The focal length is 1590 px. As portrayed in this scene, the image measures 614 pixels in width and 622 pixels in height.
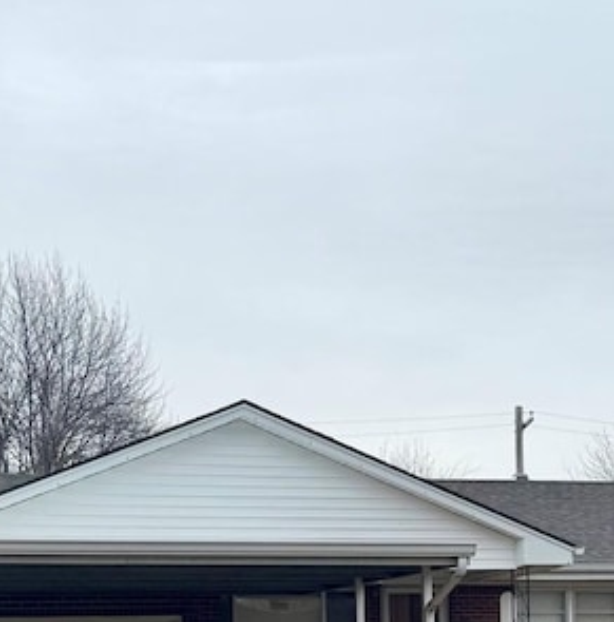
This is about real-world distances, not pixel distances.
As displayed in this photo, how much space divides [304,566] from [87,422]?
21.5 meters

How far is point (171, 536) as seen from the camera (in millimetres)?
18219

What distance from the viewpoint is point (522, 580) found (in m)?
20.3

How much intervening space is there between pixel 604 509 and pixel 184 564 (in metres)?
11.2

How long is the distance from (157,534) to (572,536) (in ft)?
21.8

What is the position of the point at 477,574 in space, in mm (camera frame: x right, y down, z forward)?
(2142, 3307, 19725)

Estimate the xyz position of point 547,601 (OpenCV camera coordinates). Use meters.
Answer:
(3.28, 3.97, 21.42)

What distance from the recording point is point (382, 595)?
19.5 m

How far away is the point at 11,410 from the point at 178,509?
57.5 ft

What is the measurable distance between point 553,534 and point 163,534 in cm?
545

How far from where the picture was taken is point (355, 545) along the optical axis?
46.3 feet

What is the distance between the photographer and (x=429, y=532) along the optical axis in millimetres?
19044

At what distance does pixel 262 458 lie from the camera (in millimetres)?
18948

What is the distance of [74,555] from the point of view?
1356 centimetres

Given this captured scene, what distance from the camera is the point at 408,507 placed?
62.9 feet

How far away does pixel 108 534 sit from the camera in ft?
59.2

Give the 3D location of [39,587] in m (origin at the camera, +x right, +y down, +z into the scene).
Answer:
(-2.89, 2.98, 17.06)
